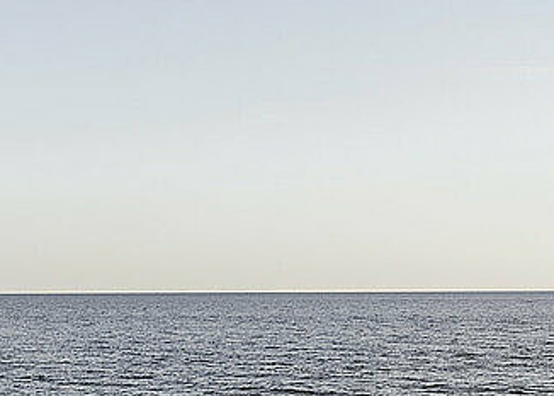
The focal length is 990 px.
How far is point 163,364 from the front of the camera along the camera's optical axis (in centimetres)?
7030

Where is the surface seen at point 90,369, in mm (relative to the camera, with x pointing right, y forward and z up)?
(-12493, 65587, -11545)

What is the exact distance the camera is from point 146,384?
181 ft

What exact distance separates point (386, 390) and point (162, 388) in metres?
12.1

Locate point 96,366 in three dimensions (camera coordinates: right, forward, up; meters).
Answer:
(-12.70, 68.57, -11.83)

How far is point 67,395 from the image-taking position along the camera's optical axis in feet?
162

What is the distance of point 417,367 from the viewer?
2679 inches

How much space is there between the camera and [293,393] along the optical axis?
5106 cm

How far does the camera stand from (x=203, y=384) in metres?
55.4

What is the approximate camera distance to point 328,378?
195 ft

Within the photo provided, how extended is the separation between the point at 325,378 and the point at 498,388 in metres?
10.3

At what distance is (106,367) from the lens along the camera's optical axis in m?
67.4

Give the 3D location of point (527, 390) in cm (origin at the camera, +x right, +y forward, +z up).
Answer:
(1343, 5413, -1035)

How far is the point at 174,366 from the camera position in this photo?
68.7 m
